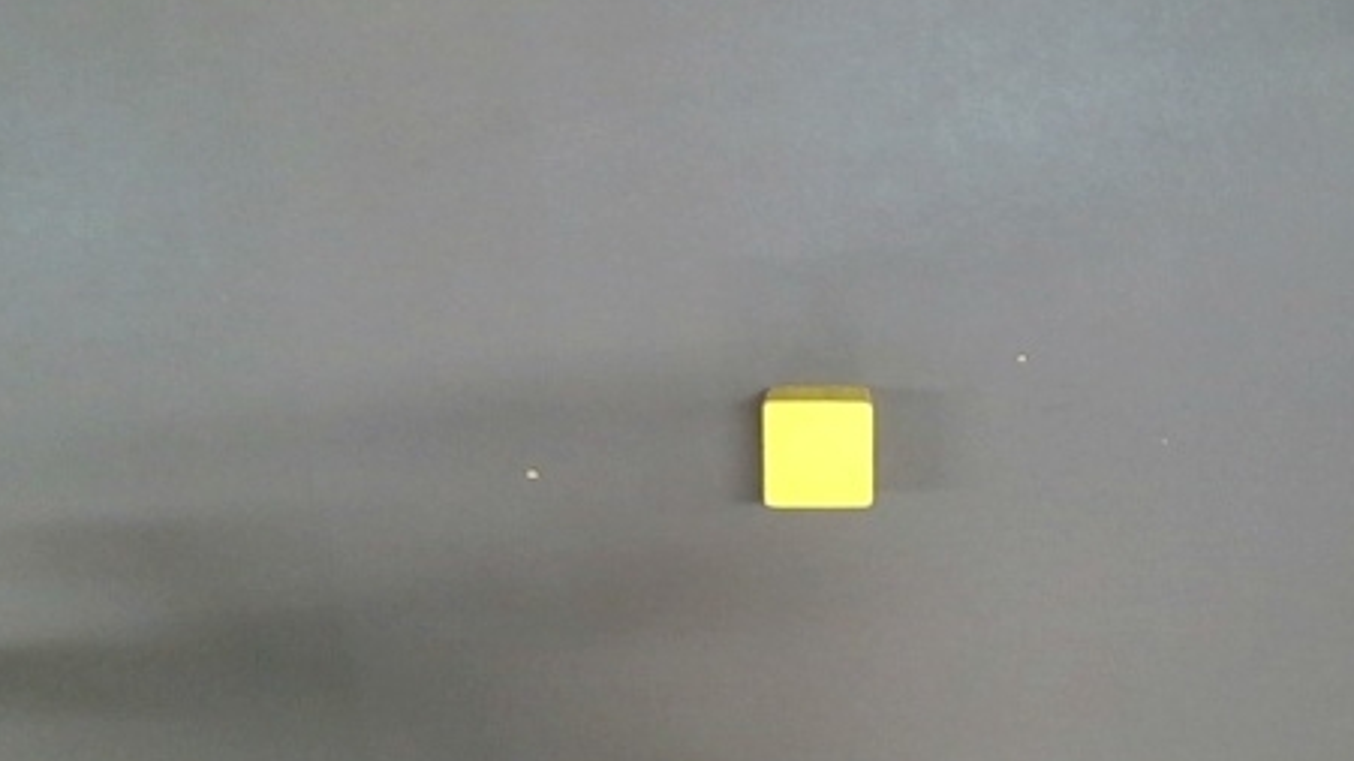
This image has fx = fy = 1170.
Question: What is the depth value of the yellow block at (x=816, y=431), in centimetres? Return JSON.
Answer: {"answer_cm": 52}

Question: How wide is the yellow block at (x=816, y=431), for grasping purposes, in centimetres? Return JSON.
Answer: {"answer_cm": 5}

